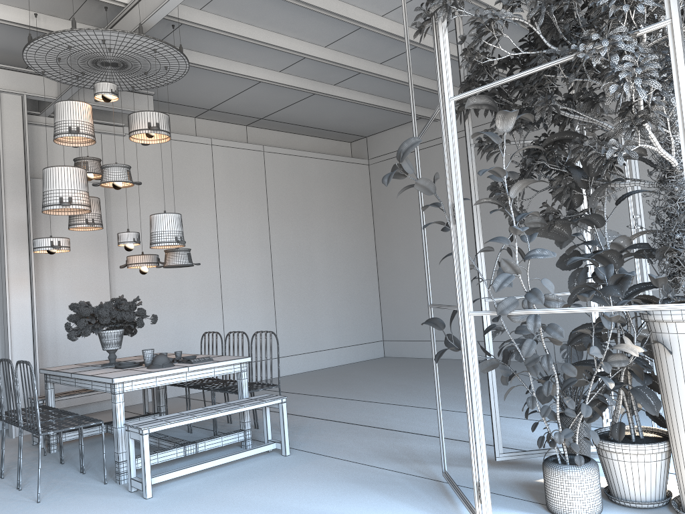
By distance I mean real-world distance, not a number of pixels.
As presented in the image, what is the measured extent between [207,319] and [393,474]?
539 cm

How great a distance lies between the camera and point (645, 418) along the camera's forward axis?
5153 mm

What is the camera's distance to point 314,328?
10.4 m

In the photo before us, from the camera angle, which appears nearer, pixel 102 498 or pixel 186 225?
pixel 102 498

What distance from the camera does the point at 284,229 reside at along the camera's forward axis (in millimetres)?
10121

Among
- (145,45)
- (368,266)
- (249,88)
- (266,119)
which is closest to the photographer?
(145,45)

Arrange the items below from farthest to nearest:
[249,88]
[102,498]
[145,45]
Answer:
[249,88] > [145,45] > [102,498]

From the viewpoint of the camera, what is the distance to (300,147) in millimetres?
11144

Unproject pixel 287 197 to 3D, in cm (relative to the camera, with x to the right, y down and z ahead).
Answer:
(-95, -103, 1022)

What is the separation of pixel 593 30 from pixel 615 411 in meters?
2.13

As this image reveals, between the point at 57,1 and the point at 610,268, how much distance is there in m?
5.56

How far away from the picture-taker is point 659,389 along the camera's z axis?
3.18 metres

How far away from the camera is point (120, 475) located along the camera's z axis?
4.42 meters

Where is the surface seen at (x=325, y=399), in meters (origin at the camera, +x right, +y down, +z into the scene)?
(-0.21, 1.76, 7.35)

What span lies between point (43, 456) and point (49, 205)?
7.61 ft

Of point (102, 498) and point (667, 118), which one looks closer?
point (667, 118)

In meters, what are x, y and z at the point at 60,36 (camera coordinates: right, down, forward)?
(-2.41, -1.89, 5.08)

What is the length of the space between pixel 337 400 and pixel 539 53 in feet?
16.8

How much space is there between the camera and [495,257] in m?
9.64

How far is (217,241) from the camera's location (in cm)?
920

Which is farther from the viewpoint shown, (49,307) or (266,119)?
(266,119)

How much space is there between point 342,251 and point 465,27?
4.95 m

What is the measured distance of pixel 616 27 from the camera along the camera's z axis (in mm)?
2400
